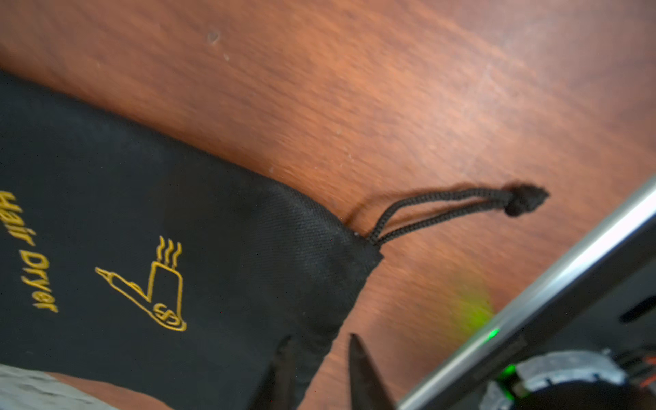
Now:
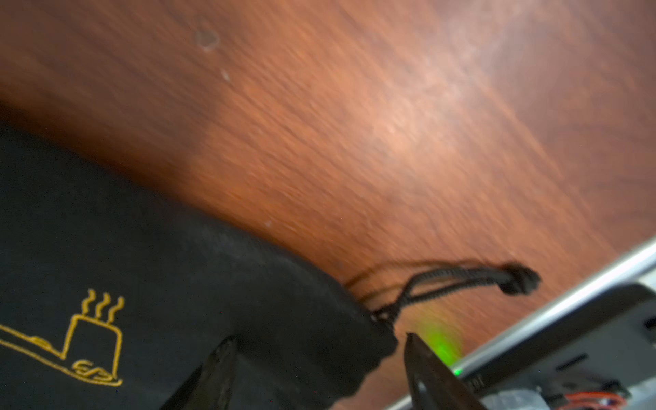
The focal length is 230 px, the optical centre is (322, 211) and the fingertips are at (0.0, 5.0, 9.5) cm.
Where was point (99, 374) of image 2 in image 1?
[171, 317]
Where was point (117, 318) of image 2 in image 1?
[178, 263]
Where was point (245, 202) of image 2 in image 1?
[252, 154]
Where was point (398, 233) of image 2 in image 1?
[380, 165]
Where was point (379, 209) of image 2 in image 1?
[357, 143]
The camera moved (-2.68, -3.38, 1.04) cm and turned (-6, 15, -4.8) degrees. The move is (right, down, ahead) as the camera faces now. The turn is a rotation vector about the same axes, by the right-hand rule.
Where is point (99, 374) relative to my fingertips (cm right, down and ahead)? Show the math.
Match in image 1: (171, 317)
Lens distortion: small
Without the rotation = (171, 317) rotated by (6, -15, 4.8) degrees = (65, 293)
Disparity in y = 293 - 374 = -81 px
Pixels from centre = 293 - 211 = 82 px
Depth = (focal length * move down - pixels from centre * move ahead) / disparity = (230 * (-3.38) - 82 * 1.04) / (-81) = (-777.4 - 85.28) / (-81) = -862.68 / (-81) = 10.7 cm
Right of the camera ≈ -10.4 cm
Down from the camera ≈ 7.1 cm
From the fingertips = (right, down, depth) - fingertips = (-10.4, 7.1, 10.7) - (0.0, 5.0, 9.5) = (-10.4, 2.1, 1.2) cm
Between the fingers? no
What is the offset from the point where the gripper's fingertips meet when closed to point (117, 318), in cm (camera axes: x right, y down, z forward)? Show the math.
Match in image 1: (178, 263)
Lens distortion: small
Without the rotation = (178, 263) rotated by (6, -15, 4.8) degrees = (75, 230)
Disparity in y = 230 - 318 = -88 px
Pixels from centre = 230 - 211 = 19 px
Depth = (focal length * move down - pixels from centre * move ahead) / disparity = (230 * (-3.38) - 19 * 1.04) / (-88) = (-777.4 - 19.76) / (-88) = -797.16 / (-88) = 9.1 cm
Right of the camera ≈ -8.1 cm
Down from the camera ≈ 4.0 cm
From the fingertips = (right, down, depth) - fingertips = (-8.1, 4.0, 9.1) - (0.0, 5.0, 9.5) = (-8.1, -1.0, -0.4) cm
Between the fingers? no
